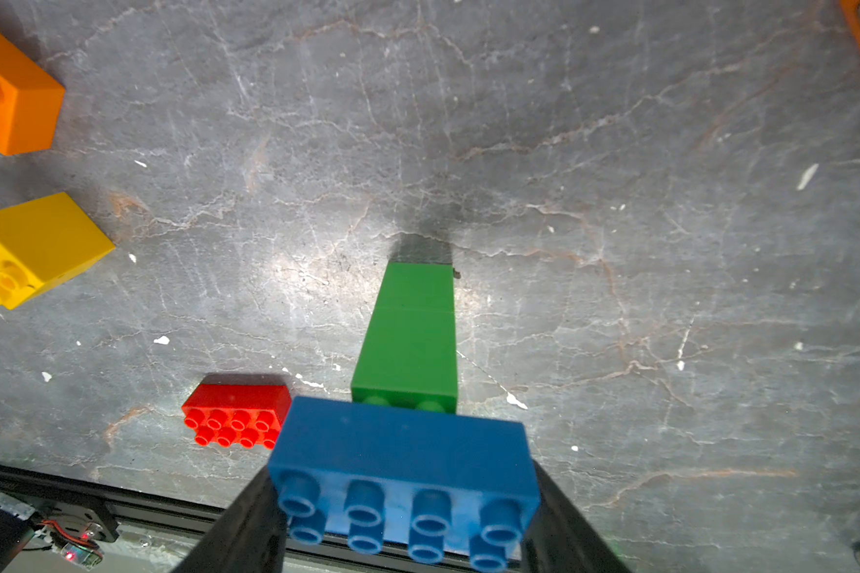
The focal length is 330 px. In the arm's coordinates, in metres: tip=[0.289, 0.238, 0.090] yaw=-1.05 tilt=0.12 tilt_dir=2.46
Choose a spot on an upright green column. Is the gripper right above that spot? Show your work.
Upright green column: pixel (410, 345)
Where the gripper would land: (402, 478)
Error right in the picture ≈ -0.001 m
Error up in the picture ≈ 0.022 m
Picture right, in the arm's axes = (cos(yaw), sin(yaw)) = (cos(-1.05), sin(-1.05)) = (0.498, -0.867)
Picture up, in the arm's axes = (-sin(yaw), cos(yaw)) = (0.867, 0.498)
Move = error right × picture right + error up × picture up = -0.001 × (0.498, -0.867) + 0.022 × (0.867, 0.498) = (0.019, 0.012) m
Goal = tip + move = (0.289, 0.238) + (0.019, 0.012) = (0.308, 0.250) m
Length of the move = √(0.019² + 0.012²) = 0.022 m
Lined up (within 0.02 m)? 0.022 ≥ 0.02, so no
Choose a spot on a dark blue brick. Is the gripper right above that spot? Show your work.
Dark blue brick: pixel (397, 445)
Where the gripper would land: (402, 478)
Error right in the picture ≈ -0.001 m
Error up in the picture ≈ 0.019 m
Picture right, in the arm's axes = (cos(yaw), sin(yaw)) = (cos(-1.05), sin(-1.05)) = (0.498, -0.867)
Picture up, in the arm's axes = (-sin(yaw), cos(yaw)) = (0.867, 0.498)
Move = error right × picture right + error up × picture up = -0.001 × (0.498, -0.867) + 0.019 × (0.867, 0.498) = (0.016, 0.010) m
Goal = tip + move = (0.289, 0.238) + (0.016, 0.010) = (0.305, 0.248) m
Length of the move = √(0.016² + 0.010²) = 0.019 m
Lined up (within 0.02 m)? 0.019 < 0.02, so yes
